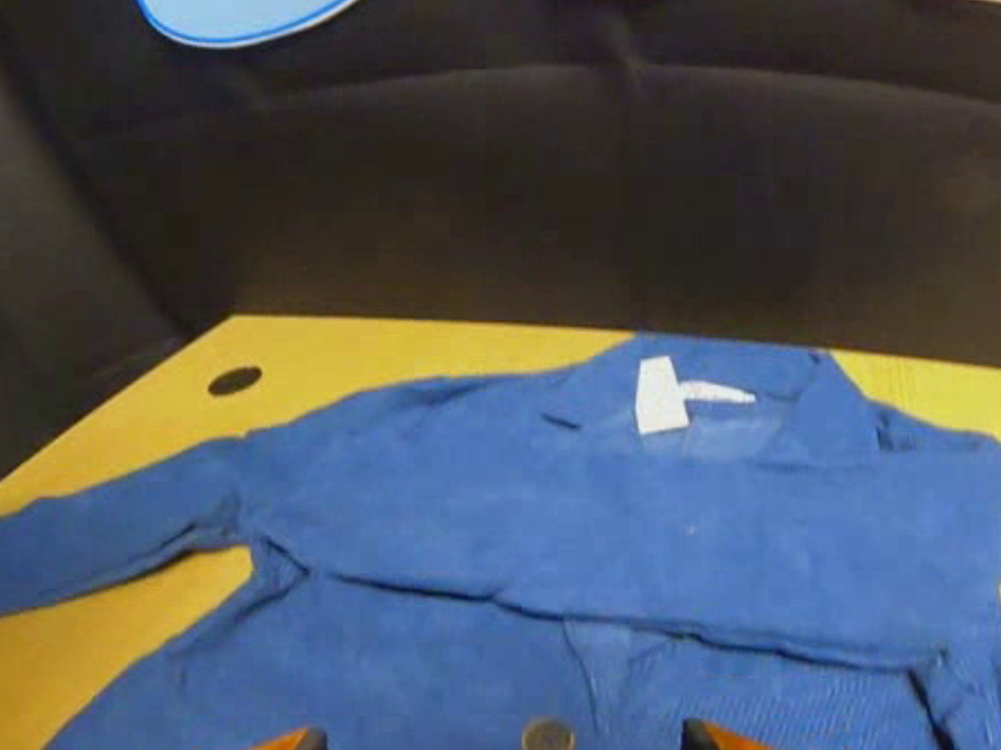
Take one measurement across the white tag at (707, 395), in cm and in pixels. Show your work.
Actual size ≈ 8.1 cm
Opposite edges: (637, 395), (751, 395)
Apparent size = 751 - 637 = 114 px
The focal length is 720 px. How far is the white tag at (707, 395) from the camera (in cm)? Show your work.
Depth = focal length × actual size / apparent size = 720 × 8.1 / 114 = 51.2 cm
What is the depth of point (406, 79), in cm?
48.7
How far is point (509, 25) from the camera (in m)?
0.43
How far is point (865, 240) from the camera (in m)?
0.45
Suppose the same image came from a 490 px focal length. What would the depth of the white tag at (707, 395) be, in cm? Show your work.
Depth = focal length × actual size / apparent size = 490 × 8.1 / 114 = 34.8 cm
